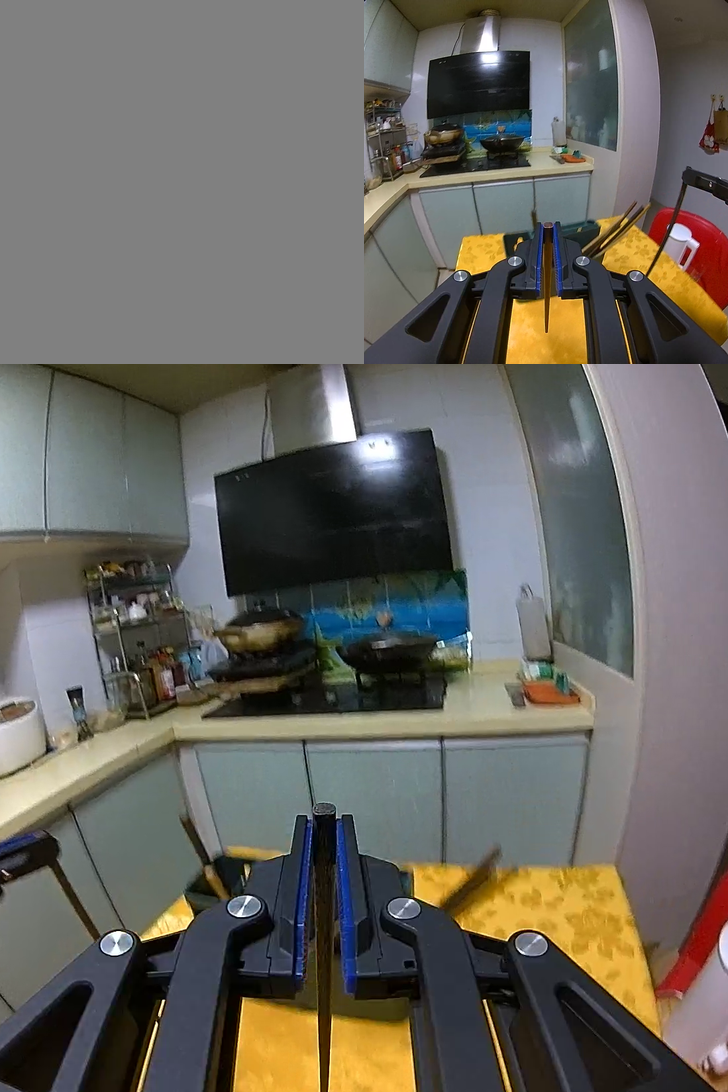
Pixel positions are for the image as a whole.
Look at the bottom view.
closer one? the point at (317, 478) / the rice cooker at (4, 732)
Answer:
the rice cooker at (4, 732)
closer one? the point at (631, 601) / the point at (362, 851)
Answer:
the point at (631, 601)
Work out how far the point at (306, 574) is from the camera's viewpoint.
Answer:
about 4.5 feet
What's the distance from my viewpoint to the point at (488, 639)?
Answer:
about 4.7 feet
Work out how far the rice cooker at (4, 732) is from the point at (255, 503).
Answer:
about 3.8 feet
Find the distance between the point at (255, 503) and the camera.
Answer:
about 4.3 feet
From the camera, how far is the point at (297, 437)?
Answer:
about 4.0 feet
